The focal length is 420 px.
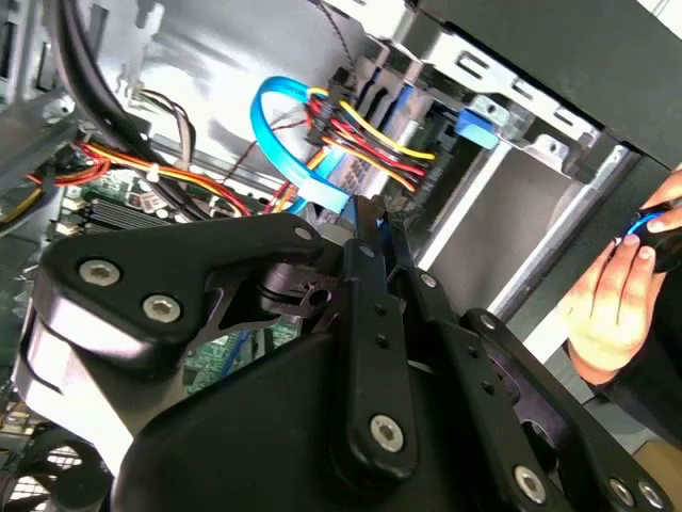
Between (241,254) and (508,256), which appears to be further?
(508,256)

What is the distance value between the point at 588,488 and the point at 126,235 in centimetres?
9.9

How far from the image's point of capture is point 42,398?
0.077 meters

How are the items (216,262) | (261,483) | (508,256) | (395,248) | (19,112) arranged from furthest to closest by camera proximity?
(508,256) → (19,112) → (395,248) → (216,262) → (261,483)

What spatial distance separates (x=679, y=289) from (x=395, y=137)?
0.398 meters

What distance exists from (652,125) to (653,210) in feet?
0.872

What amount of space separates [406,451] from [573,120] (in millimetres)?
151

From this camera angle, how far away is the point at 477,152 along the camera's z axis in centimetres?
18.0

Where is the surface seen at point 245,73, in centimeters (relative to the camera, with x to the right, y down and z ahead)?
(-6.4, -12.3, 28.6)

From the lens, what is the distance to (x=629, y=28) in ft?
0.465

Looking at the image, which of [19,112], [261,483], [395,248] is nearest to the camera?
[261,483]

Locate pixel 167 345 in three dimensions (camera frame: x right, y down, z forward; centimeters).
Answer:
(-2.7, 1.4, 6.6)

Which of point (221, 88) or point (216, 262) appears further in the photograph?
point (221, 88)

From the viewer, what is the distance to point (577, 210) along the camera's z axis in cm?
18.4

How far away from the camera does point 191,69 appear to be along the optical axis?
0.919ft

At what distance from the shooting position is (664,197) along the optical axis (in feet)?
1.196

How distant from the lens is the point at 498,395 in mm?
81

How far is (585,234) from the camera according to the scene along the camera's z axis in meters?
0.184

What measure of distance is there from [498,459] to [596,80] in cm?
14.3

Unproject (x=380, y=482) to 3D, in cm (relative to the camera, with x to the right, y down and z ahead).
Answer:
(0.6, 3.2, 5.9)

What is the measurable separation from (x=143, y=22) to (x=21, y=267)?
0.629 ft

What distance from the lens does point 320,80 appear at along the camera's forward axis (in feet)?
0.972

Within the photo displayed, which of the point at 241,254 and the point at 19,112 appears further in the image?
the point at 19,112
